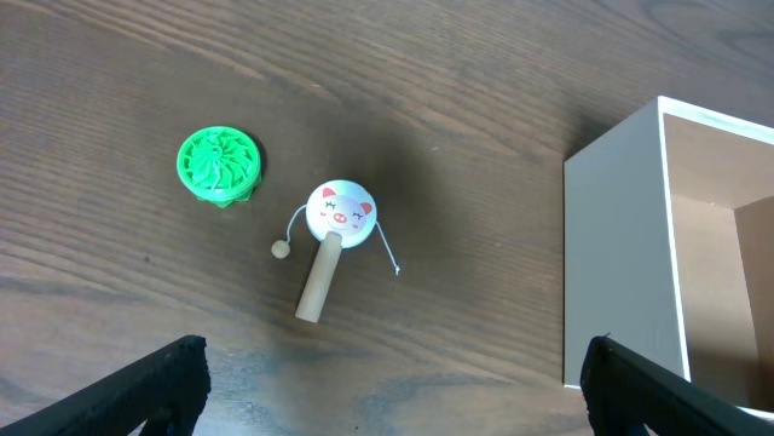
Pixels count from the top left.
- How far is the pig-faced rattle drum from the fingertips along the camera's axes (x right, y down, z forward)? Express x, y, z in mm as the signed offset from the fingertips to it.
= (-34, -42, 183)
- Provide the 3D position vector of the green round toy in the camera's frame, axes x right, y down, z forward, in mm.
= (-110, -40, 253)
